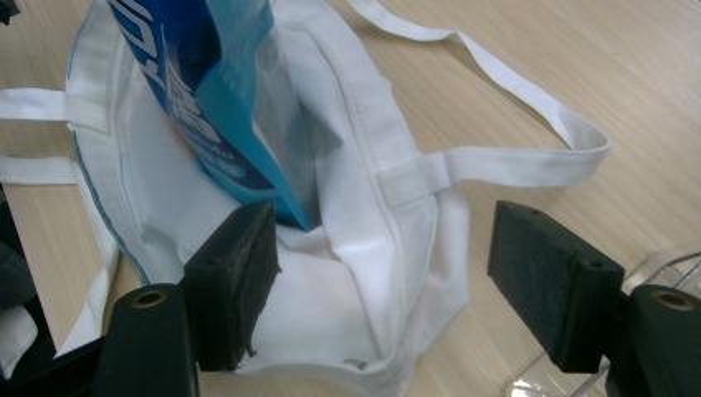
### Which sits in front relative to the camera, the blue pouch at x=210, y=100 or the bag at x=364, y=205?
The blue pouch

